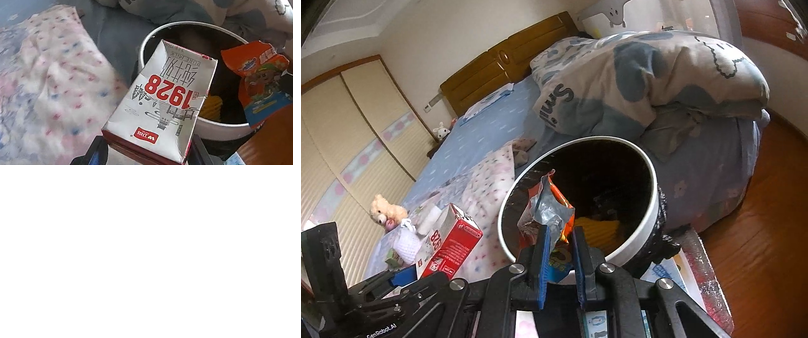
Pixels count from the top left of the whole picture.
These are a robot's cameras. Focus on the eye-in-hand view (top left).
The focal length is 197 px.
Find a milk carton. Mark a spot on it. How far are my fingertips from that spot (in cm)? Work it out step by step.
Where the fingertips would meet: at (145, 140), depth ~ 13.1 cm
Milk carton: at (164, 103), depth ~ 11.8 cm
Ahead = object depth - fingertip depth = 11.8 - 13.1 = -1.3 cm
Right of the fingertips ~ 1.2 cm
Down from the fingertips ~ -2.6 cm
Distance = sqrt(ahead**2 + right**2 + down**2) = sqrt((-1.3)**2 + 1.2**2 + (-2.6)**2) = 3.1 cm
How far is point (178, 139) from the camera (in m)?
0.104
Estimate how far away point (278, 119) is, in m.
1.012
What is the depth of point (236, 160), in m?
0.411
